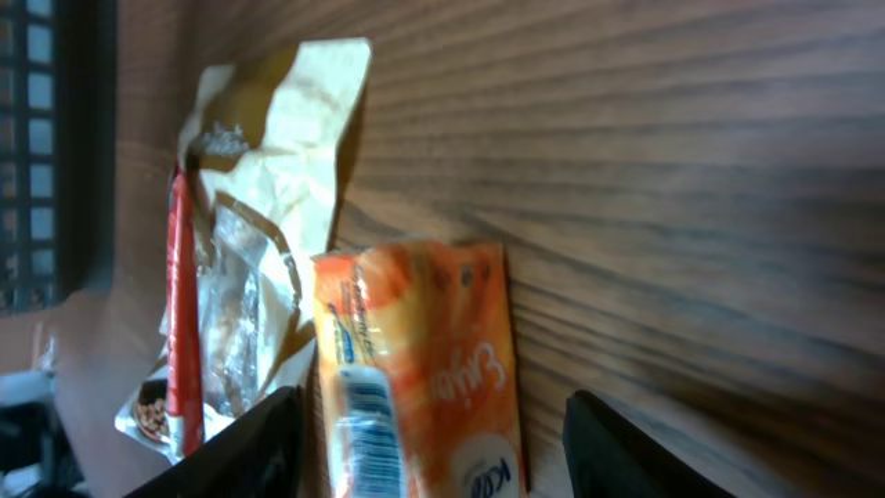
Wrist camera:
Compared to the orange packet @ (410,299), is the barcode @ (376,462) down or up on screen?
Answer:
down
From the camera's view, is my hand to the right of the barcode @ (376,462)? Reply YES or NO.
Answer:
YES
